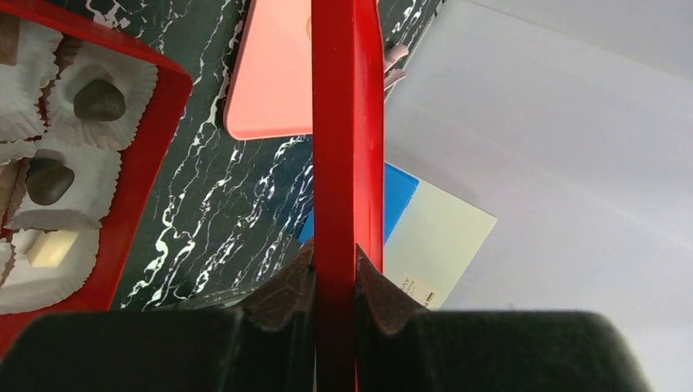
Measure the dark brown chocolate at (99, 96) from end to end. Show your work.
Real size ≈ 3.0 cm
Endpoints: (99, 79), (99, 121)
Size in the image = 121 − 79 = 42 px
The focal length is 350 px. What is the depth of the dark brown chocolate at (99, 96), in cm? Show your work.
Distance = focal length × real size / size in the image = 350 × 3.0 / 42 = 25.0 cm
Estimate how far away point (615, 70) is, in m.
0.642
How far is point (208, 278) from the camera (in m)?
0.543
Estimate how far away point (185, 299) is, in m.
0.522
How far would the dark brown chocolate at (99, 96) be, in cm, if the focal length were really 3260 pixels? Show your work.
Distance = focal length × real size / size in the image = 3260 × 3.0 / 42 = 232.9 cm
